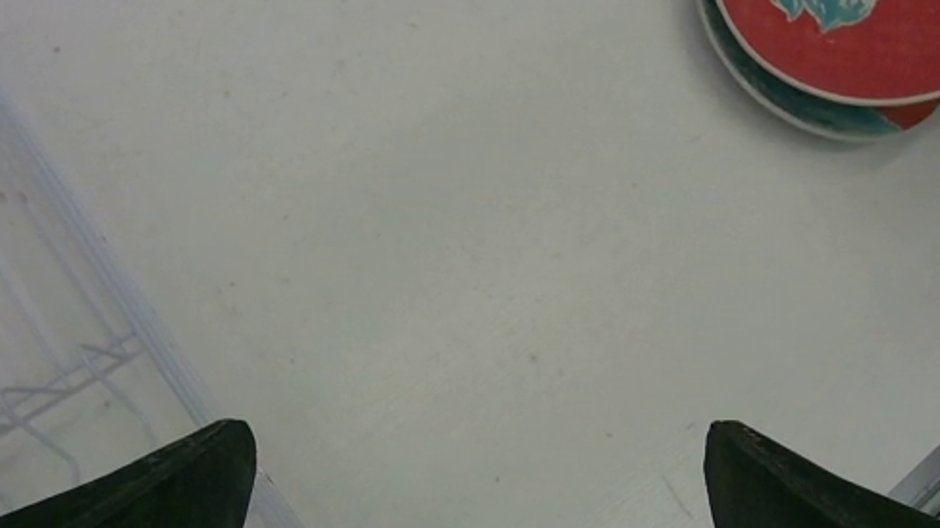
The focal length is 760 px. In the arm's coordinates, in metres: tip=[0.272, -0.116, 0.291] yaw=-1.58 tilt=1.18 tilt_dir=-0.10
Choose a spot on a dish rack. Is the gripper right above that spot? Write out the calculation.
Dish rack: at (35, 376)
Spot straight below the gripper: (390, 526)
Error right in the image: about -0.195 m
Error up in the image: about 0.078 m
Image right, in the arm's axes = (cos(yaw), sin(yaw)) = (cos(-1.58), sin(-1.58)) = (-0.009, -1.000)
Image up, in the arm's axes = (-sin(yaw), cos(yaw)) = (1.000, -0.009)
Move = error right * image right + error up * image up = -0.195 * (-0.009, -1.000) + 0.078 * (1.000, -0.009) = (0.080, 0.194) m
Target = tip + move = (0.272, -0.116) + (0.080, 0.194) = (0.352, 0.078) m
Distance to move = sqrt(0.080^2 + 0.194^2) = 0.210 m
Lined up (within 0.02 m)? 0.210 >= 0.02, so no
